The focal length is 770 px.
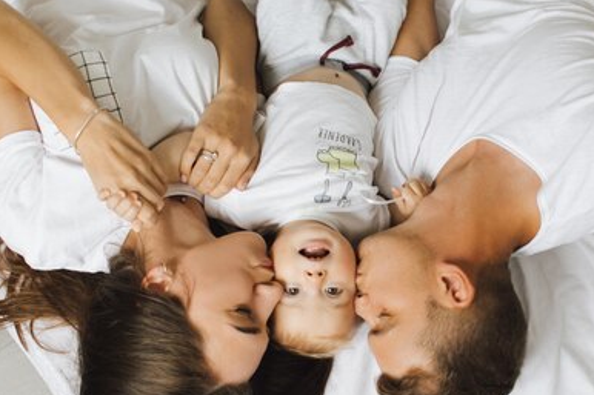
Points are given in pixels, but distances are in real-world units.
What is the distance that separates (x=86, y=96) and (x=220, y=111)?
0.59ft

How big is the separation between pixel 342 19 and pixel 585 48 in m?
0.39

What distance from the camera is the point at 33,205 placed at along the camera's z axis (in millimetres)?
1045

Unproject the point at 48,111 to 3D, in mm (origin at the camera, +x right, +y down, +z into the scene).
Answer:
(-323, -112, 1036)

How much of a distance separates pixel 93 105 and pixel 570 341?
2.46 feet

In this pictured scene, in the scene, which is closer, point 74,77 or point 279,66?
point 74,77

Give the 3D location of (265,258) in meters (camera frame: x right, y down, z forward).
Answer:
(-0.04, 0.08, 1.04)

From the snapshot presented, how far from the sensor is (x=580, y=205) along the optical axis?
1.02m

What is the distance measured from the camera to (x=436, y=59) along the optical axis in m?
1.19

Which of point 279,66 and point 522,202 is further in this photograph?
point 279,66

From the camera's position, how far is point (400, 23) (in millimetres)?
1294

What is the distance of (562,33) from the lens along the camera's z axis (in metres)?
1.09

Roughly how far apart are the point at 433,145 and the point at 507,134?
13 cm

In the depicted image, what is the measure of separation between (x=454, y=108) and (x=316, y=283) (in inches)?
13.6

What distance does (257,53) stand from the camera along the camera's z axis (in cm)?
131

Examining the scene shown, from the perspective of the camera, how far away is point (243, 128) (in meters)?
1.11

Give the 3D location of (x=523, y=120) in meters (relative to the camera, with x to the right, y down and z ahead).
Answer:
(0.31, -0.11, 1.05)

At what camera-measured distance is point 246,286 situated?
3.25ft

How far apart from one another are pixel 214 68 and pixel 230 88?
0.17 ft

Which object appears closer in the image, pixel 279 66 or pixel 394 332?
pixel 394 332

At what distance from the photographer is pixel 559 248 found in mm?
1197
